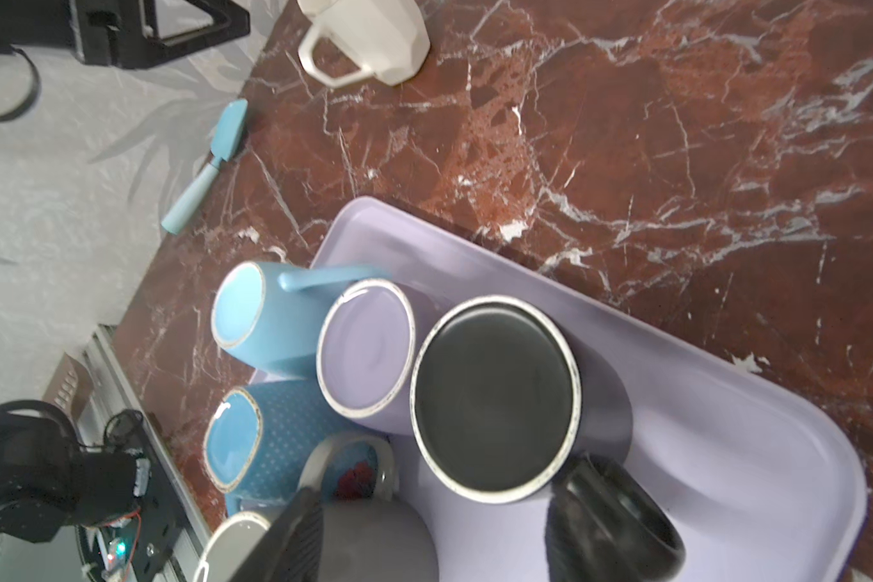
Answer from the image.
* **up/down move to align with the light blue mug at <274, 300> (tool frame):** Down by 63 mm
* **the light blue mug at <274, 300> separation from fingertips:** 217 mm
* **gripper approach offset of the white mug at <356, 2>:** 350 mm
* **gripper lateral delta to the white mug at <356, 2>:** Left by 55 mm
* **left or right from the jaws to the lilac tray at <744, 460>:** Right
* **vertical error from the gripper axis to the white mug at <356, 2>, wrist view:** Up by 105 mm
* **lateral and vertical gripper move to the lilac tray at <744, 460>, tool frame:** Right by 151 mm and down by 83 mm
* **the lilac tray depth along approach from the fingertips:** 79 mm
